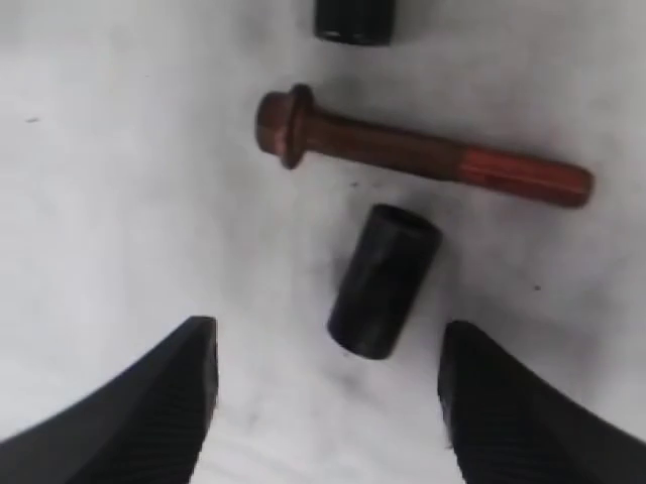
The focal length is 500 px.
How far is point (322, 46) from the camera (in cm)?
11.9
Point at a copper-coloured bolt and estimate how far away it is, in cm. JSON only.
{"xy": [424, 155], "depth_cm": 10.9}
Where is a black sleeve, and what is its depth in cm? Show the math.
Location: (384, 281)
Edge pixels: (354, 353), (411, 212)
Apparent size = sqrt((411 - 354)**2 + (353 - 212)**2) = 152 px
True size ~ 3.6 cm
Distance from the camera = focal length * true size / apparent size = 500 * 3.6 / 152 = 11.8 cm
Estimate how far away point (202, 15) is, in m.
0.127
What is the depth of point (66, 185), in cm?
15.3
